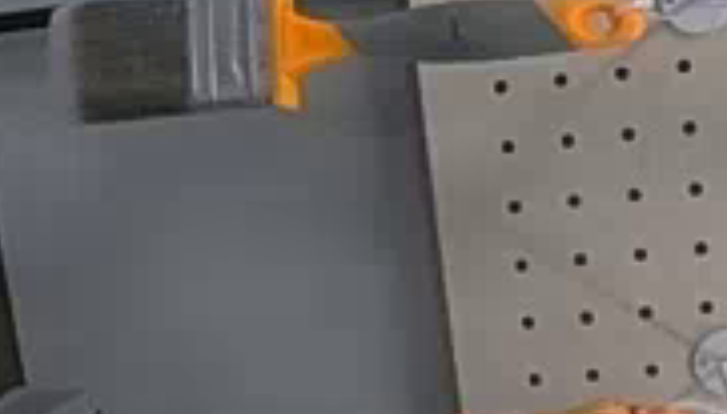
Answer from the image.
Estimate the true distance between pixel 508,251 and the orange-handled brush at 190,58. It may not be in the frame, in which case answer not visible.
17.2 centimeters.
